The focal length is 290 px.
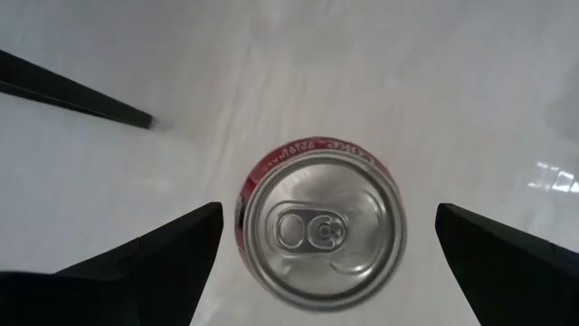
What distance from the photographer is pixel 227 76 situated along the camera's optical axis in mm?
219

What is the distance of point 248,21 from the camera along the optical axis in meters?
0.220

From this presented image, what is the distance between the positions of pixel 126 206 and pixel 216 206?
0.486 feet

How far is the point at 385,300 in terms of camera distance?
0.711 ft

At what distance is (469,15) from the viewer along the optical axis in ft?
0.729

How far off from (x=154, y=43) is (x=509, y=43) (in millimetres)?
271

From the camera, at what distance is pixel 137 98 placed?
218mm

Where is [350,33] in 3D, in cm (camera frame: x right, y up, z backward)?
(4.4, 10.0, -22.1)

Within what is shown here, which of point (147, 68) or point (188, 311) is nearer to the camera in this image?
point (188, 311)

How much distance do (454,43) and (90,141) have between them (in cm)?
28.5

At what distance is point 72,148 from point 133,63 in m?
0.077

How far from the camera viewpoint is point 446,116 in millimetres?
221

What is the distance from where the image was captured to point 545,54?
22.3cm

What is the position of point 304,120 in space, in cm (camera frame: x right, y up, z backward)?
(0.9, 3.4, -21.9)

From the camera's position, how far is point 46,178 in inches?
8.47

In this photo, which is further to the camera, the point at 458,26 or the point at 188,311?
the point at 458,26
